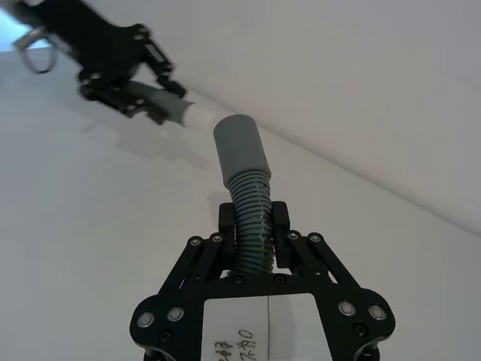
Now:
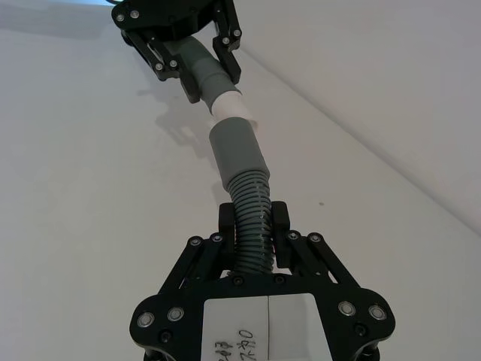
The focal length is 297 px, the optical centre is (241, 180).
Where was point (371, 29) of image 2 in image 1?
[225, 28]
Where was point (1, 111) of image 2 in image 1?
out of view
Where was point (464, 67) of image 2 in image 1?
[312, 48]
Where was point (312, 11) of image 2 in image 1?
[165, 21]
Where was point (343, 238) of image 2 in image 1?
hidden
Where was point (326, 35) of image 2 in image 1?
[187, 42]
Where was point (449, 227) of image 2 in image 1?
[345, 193]
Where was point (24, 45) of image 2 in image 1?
out of view
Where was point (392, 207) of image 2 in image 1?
[293, 191]
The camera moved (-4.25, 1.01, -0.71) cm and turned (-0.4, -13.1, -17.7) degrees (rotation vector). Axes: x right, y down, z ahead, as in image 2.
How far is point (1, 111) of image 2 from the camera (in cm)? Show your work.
Same point in image 1: out of view, so can't triangulate
Depth by eye ~ 34.6 cm
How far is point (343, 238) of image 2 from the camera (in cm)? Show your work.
Same point in image 1: hidden, so can't triangulate
Depth by eye ~ 30.3 cm
